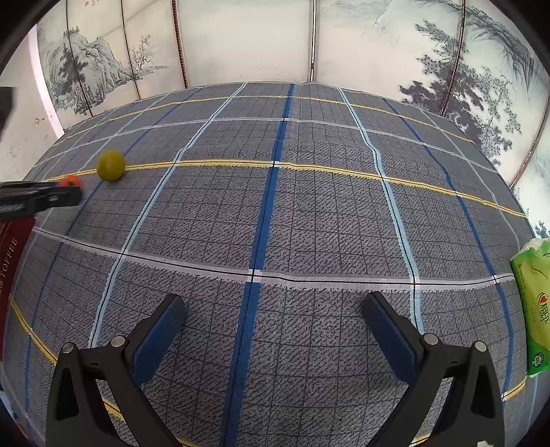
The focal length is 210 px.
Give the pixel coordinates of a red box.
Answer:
(12, 261)

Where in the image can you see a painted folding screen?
(241, 38)

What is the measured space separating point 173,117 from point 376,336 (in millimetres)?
377

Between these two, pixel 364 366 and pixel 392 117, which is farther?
pixel 392 117

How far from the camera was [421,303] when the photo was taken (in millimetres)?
107

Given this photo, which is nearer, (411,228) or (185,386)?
(185,386)

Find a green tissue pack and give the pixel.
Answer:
(533,309)

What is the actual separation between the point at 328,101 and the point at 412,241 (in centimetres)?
28.7

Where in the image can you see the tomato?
(70, 181)

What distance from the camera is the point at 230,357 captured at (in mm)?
95

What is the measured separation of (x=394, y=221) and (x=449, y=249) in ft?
0.186

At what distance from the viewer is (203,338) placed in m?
0.101

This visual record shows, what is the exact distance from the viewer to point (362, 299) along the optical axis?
0.369 feet

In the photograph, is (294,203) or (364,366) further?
(294,203)

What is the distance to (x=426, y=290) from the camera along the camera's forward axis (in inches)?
4.40

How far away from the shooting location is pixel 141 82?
738 millimetres

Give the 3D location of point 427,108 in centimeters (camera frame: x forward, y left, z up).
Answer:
(49.4, -53.4, 43.8)

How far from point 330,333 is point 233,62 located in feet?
2.789

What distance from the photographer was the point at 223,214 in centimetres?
15.3

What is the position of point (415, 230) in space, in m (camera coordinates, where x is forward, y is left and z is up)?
(0.141, -0.112, 0.003)

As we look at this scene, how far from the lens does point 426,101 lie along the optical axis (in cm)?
47.8
